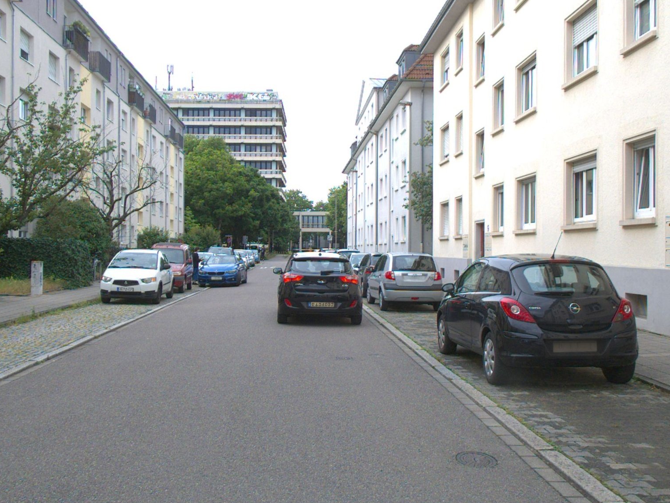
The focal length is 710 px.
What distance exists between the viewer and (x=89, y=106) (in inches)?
1764

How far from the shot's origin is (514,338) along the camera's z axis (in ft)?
26.3

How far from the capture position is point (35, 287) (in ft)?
68.8

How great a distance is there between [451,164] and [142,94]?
1416 inches

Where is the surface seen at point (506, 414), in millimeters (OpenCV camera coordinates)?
(1640, 1491, 6871)

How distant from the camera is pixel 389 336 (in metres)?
13.2

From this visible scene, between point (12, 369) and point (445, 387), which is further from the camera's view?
point (12, 369)

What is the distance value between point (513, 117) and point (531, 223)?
10.4ft

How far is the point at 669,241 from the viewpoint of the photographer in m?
12.0

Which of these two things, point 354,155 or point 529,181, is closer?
point 529,181

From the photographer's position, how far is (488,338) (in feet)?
28.9

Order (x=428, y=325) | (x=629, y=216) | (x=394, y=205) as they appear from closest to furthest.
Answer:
(x=629, y=216) → (x=428, y=325) → (x=394, y=205)

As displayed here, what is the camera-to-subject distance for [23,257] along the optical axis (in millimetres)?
24651

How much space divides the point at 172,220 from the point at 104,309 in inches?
2282

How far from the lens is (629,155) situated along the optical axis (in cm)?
1353

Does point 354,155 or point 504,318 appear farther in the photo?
point 354,155

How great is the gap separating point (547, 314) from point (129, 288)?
14506mm

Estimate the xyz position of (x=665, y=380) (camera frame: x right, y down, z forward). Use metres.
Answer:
(3.82, 1.43, 8.33)

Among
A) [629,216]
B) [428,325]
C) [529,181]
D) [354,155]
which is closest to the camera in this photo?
[629,216]

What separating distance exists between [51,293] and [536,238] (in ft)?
49.1

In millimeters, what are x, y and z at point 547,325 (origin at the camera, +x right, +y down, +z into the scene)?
(2373, 788, 8023)

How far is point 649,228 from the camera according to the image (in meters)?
12.7

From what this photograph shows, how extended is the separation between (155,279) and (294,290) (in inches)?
303
